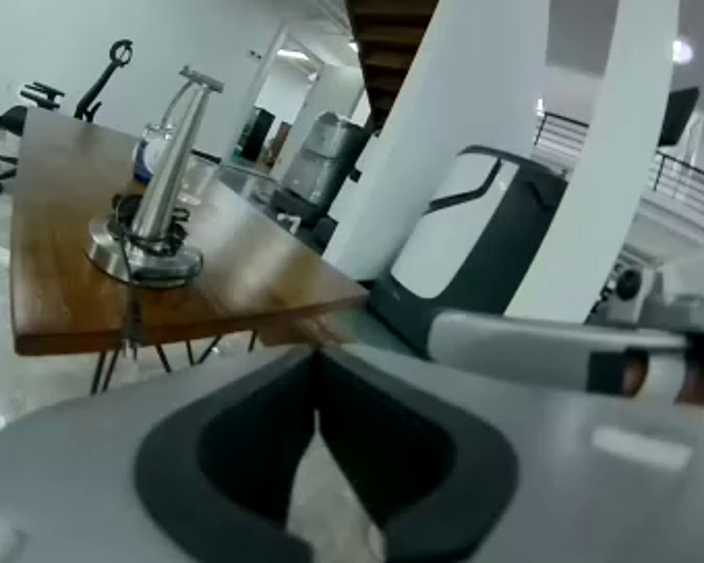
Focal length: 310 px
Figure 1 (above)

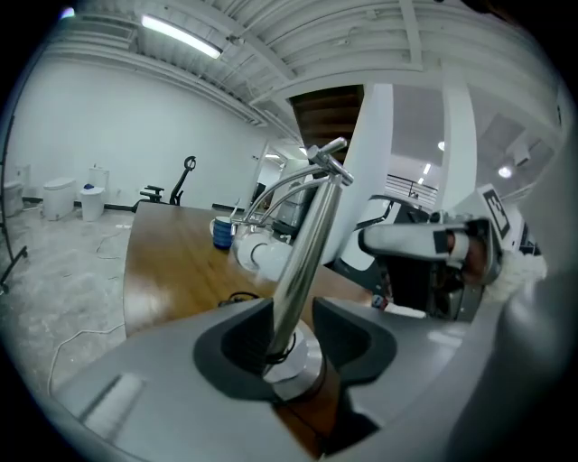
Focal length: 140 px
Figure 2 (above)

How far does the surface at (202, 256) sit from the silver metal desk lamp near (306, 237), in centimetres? about 33 centimetres
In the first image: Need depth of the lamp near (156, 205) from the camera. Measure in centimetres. about 32 centimetres
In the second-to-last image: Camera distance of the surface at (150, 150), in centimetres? about 53 centimetres
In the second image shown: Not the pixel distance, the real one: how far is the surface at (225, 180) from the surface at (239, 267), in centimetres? about 312 centimetres
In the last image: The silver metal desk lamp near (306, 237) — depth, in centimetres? about 11 centimetres
